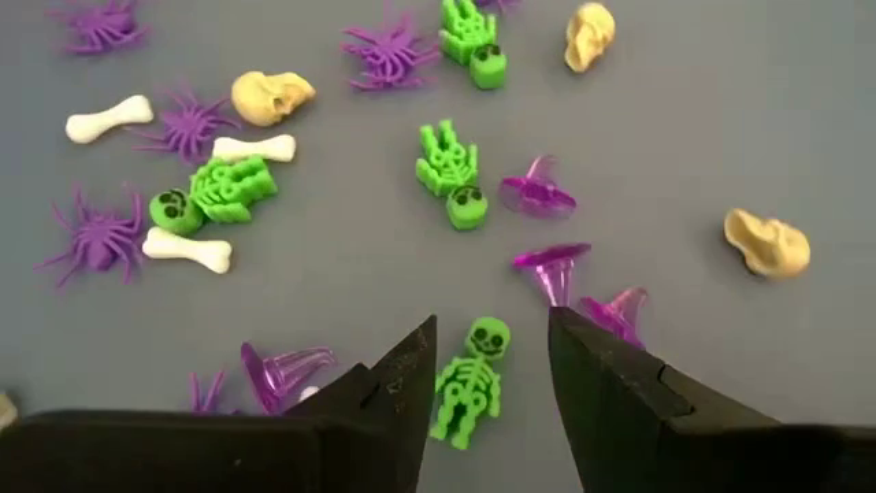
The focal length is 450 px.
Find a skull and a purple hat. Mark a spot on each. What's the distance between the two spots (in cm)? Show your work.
Skull: at (767, 243), depth ≈ 13.0 cm
Purple hat: at (556, 267), depth ≈ 13.2 cm
Offset across the image ≈ 6.2 cm
Depth offset = 13.2 - 13.0 = 0.2 cm
Total distance = √(offset across the image² + depth offset²) = √(6.2² + 0.2²) = 6.2 cm
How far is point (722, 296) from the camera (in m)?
0.14
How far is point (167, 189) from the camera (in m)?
0.14
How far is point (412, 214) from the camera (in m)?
0.14
